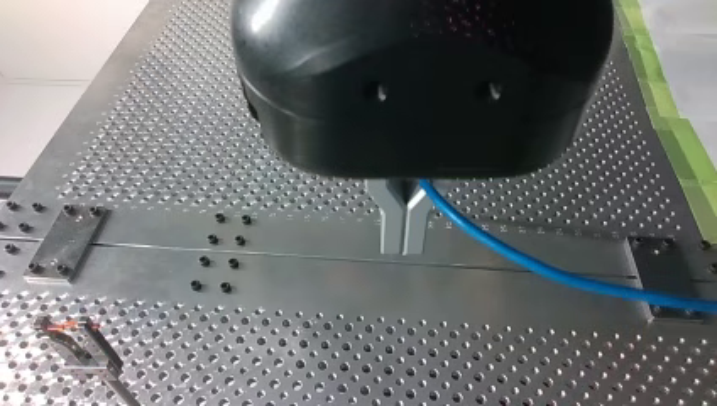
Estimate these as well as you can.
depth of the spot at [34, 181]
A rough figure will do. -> 24 in
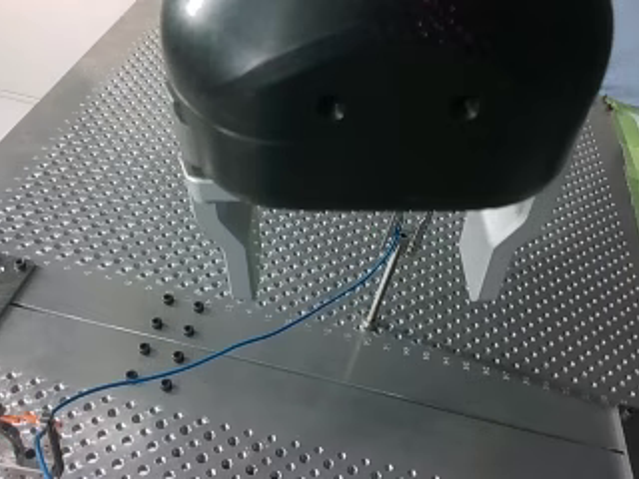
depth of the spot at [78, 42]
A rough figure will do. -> 67 in
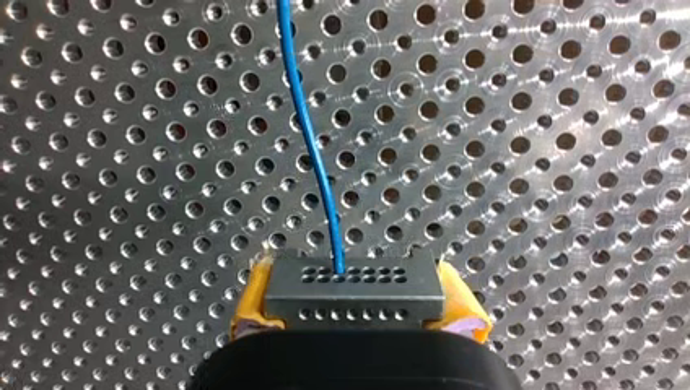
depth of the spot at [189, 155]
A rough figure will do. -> 9 in
